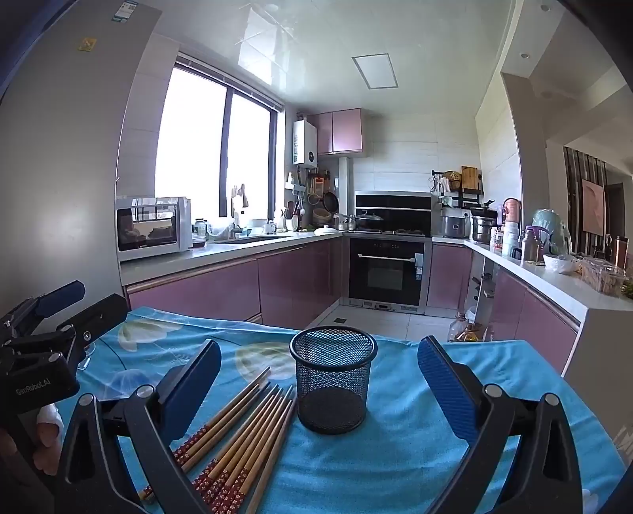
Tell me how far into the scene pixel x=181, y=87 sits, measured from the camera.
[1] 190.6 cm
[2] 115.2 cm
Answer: 2
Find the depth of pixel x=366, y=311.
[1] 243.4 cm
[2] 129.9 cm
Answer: 1
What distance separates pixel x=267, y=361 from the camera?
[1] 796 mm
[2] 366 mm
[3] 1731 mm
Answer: 2
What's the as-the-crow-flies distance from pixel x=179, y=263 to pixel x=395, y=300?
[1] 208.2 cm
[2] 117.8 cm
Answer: 1
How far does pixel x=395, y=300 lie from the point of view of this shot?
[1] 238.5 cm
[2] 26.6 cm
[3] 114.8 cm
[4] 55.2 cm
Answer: 1
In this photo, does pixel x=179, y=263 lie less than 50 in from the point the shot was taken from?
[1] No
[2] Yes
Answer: 2
